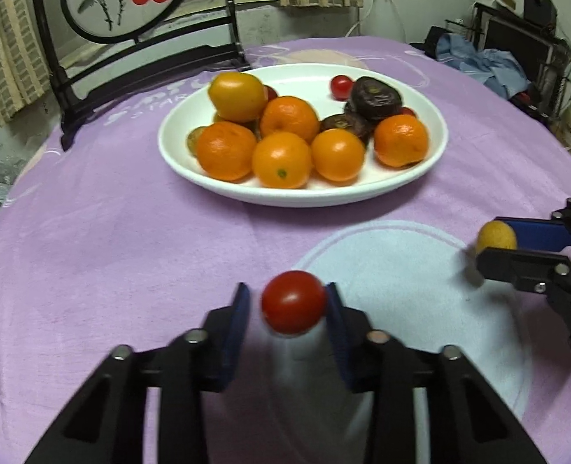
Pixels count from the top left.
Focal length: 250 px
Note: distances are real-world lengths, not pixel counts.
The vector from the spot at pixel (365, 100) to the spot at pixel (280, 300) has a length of 16 cm.
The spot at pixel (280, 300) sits 10 cm from the camera.
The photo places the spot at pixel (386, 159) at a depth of 16 cm.
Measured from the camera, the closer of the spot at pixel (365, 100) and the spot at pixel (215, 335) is the spot at pixel (215, 335).
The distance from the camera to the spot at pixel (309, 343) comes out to 11 cm.
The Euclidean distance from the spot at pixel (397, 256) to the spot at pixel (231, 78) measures 15 cm.
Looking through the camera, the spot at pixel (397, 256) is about 14 cm away.
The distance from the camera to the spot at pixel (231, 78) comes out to 15 cm.
